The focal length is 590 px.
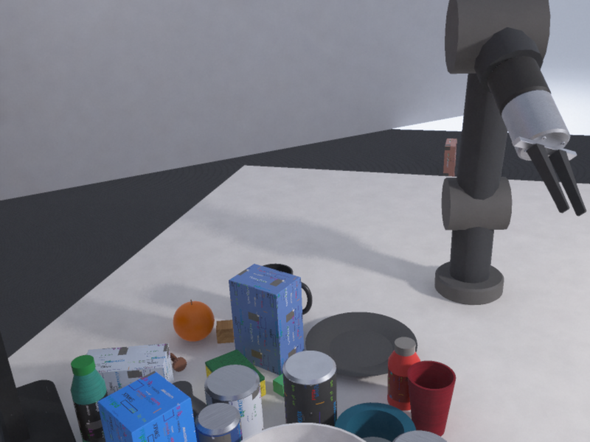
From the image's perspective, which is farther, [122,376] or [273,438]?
[122,376]

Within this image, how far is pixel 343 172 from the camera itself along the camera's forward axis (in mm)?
1925

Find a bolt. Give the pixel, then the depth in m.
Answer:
(178, 362), 0.980 m

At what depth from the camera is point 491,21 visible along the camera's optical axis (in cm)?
72.6

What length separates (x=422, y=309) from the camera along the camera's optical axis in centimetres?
113.5

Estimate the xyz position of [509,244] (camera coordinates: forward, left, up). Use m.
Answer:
(1.378, -0.500, -0.056)

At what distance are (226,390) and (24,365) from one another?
45.6 centimetres

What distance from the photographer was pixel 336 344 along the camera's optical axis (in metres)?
1.035

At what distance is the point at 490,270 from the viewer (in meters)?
1.194

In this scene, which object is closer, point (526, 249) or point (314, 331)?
point (314, 331)

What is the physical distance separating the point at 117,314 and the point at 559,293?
2.870 feet

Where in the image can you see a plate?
[358, 341]

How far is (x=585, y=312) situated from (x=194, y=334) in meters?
0.722

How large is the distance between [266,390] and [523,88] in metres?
0.581

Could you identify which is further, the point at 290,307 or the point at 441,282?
the point at 441,282

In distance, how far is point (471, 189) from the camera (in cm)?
107.2

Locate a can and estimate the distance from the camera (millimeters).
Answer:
[238,394], 762 millimeters

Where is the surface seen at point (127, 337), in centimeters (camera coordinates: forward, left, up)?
(109.2, 30.9, -21.5)

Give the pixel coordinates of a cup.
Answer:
(428,400)

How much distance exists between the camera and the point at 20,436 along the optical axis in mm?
836

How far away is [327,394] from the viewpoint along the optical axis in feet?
2.613
